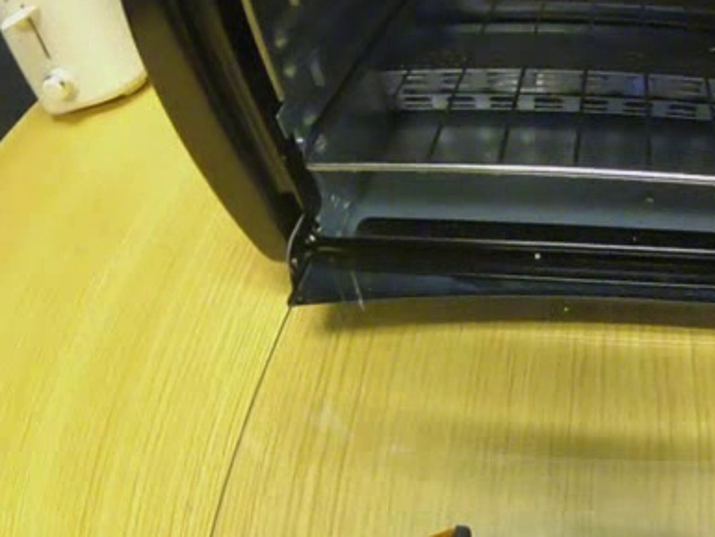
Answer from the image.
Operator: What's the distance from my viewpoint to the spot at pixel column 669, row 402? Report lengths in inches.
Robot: 6.7 in.
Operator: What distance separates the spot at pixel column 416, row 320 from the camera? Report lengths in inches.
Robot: 8.8 in.
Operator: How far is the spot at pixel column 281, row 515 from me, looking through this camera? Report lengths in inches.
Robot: 7.6 in.
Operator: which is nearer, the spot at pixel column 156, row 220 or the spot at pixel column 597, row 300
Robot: The spot at pixel column 597, row 300.
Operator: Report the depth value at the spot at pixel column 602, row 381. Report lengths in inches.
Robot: 7.2 in.
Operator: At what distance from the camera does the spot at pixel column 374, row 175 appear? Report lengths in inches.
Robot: 9.0 in.
